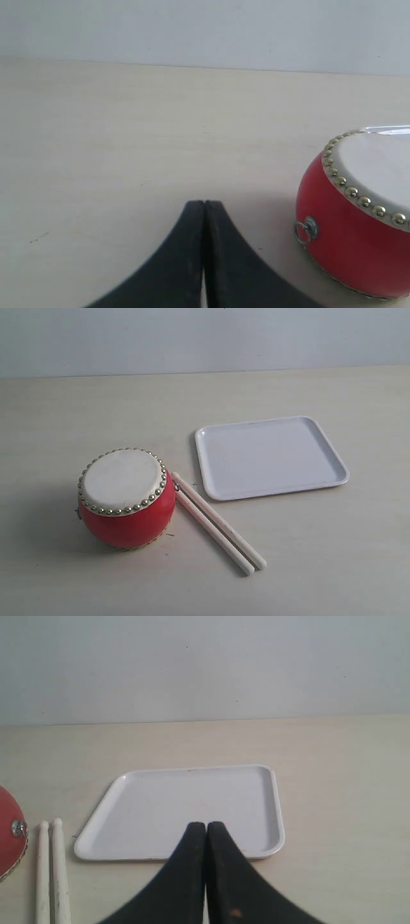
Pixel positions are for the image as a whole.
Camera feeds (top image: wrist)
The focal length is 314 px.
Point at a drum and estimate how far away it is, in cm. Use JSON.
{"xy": [346, 250], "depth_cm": 25.0}
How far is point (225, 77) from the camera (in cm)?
63.7
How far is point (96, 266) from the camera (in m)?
0.282
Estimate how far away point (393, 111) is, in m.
0.583
